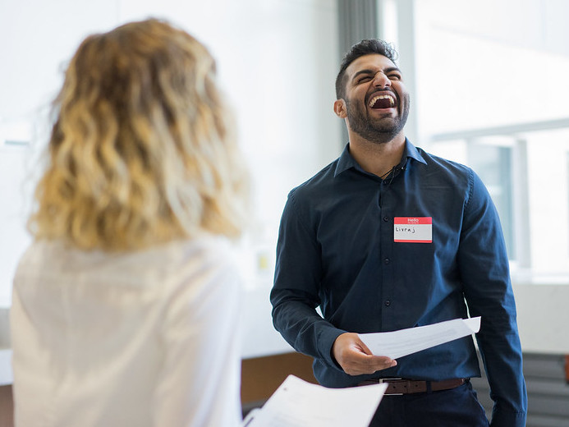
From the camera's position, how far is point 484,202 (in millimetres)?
1832

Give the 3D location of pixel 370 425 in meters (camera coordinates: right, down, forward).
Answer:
(0.23, 0.56, 1.70)

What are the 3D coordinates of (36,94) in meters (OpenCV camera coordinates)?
(-1.30, -0.62, 3.40)

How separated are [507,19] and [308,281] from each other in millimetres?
3124

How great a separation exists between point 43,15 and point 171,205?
3.02 m

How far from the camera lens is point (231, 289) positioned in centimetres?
89

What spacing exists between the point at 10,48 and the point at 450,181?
2511 millimetres

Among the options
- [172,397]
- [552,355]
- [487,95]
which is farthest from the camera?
[487,95]

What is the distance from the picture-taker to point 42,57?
136 inches

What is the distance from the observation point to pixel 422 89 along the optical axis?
4.56m

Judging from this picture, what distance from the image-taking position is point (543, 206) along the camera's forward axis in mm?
4055

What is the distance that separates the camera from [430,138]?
179 inches

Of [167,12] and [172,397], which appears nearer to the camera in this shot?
[172,397]

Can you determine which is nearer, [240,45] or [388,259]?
[388,259]

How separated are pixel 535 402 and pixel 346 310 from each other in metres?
2.17

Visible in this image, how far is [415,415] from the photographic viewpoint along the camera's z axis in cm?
166

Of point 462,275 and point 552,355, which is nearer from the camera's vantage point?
point 462,275

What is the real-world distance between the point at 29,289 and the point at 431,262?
1111mm

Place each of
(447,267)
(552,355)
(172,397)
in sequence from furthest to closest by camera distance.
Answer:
(552,355) > (447,267) > (172,397)

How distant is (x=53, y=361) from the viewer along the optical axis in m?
0.94

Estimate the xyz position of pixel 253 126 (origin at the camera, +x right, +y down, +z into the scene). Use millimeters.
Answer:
(-215, -603, 4476)

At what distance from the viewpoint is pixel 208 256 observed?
88 centimetres

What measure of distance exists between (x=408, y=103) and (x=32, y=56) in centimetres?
229
